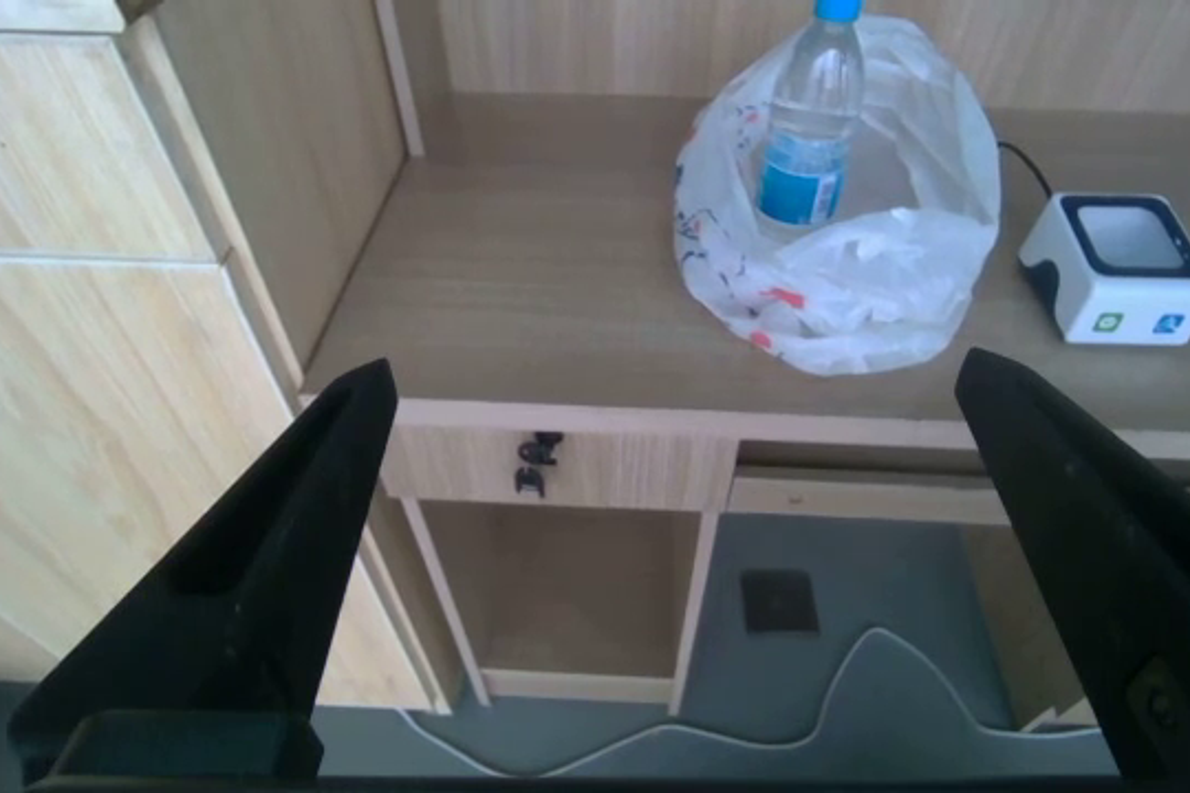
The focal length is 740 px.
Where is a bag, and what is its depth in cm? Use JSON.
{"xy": [849, 298], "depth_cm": 46.9}
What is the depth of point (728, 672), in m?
1.065
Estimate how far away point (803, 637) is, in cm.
110.2
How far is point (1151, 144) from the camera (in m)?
0.754
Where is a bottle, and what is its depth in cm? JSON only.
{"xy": [818, 89], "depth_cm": 48.2}
